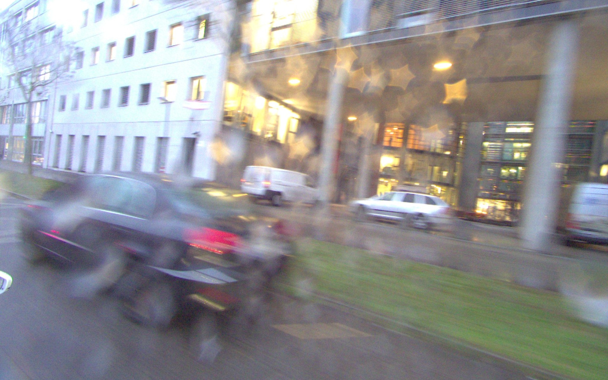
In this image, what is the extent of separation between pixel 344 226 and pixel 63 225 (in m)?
8.05

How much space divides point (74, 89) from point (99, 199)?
30.8m

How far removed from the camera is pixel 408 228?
11.8 m

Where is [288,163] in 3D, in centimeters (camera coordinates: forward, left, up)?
(2469, 138, 268)

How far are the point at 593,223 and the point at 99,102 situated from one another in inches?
1220

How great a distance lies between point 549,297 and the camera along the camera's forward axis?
4.69 metres

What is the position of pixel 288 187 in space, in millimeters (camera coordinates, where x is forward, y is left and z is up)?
(16410, 910, 541)

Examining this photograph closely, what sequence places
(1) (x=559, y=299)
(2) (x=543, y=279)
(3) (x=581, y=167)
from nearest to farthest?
(1) (x=559, y=299) < (2) (x=543, y=279) < (3) (x=581, y=167)

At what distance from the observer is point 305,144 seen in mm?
26465

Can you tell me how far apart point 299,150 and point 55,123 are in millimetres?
23438

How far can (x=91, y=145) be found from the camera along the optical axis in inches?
981

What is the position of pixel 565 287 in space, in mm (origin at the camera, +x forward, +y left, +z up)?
(5389, -4478, -1474)

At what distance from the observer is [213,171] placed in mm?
17436

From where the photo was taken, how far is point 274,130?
2315 cm

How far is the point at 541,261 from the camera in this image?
26.2 ft

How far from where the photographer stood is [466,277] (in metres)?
5.28

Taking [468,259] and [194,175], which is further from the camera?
[194,175]

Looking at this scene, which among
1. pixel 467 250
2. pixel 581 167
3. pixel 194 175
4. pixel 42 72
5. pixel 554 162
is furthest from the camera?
pixel 581 167

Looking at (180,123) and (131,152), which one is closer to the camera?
(180,123)

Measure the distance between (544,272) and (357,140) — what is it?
96.8 ft

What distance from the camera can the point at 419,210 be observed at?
12.7 meters

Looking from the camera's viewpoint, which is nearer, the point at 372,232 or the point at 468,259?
the point at 468,259

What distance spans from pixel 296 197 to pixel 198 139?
6.49 m
